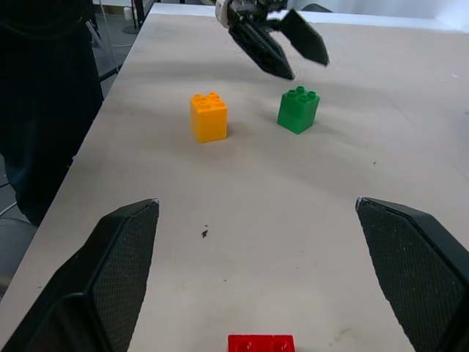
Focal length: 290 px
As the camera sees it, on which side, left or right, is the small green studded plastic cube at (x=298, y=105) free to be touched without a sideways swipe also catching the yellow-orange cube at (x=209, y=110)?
Right.
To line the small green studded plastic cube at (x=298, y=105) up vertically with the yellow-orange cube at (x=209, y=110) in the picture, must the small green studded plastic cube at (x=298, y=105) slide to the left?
Yes.
